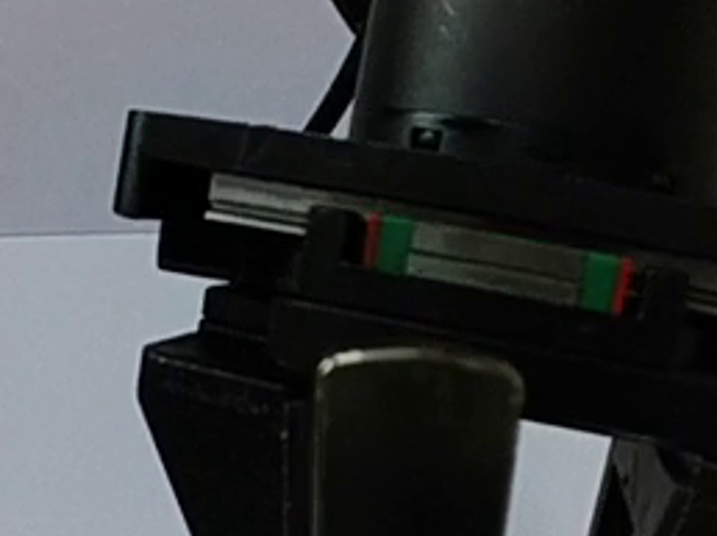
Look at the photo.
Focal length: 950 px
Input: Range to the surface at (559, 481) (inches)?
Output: Roughly 30.1 in from the viewpoint.
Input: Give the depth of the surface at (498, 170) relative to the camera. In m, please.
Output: The surface at (498, 170) sits about 0.096 m away.
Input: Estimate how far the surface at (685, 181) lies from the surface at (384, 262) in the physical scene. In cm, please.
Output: Best guess: 3.7 cm.
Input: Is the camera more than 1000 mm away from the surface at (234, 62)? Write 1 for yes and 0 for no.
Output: 0
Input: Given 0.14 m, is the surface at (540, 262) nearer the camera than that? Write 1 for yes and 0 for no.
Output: 1
